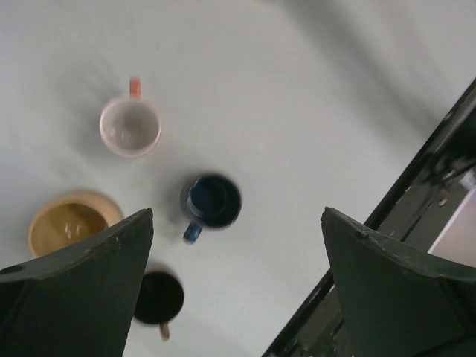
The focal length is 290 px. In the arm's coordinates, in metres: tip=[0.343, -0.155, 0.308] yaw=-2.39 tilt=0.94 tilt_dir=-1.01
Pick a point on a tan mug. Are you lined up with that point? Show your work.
Tan mug: at (76, 215)
Spot straight below the gripper: (190, 198)
Offset right in the picture ≈ -0.153 m
Offset up in the picture ≈ -0.021 m
Picture right, in the arm's axes = (cos(yaw), sin(yaw)) = (cos(-2.39), sin(-2.39)) = (-0.731, -0.683)
Picture up, in the arm's axes = (-sin(yaw), cos(yaw)) = (0.683, -0.731)
Move = offset right * picture right + offset up * picture up = -0.153 * (-0.731, -0.683) + (-0.021) * (0.683, -0.731) = (0.098, 0.120) m
Goal = tip + move = (0.343, -0.155) + (0.098, 0.120) = (0.441, -0.035) m
Distance to move = sqrt(0.098^2 + 0.120^2) = 0.155 m
Lined up (within 0.02 m)? 0.155 >= 0.02, so no
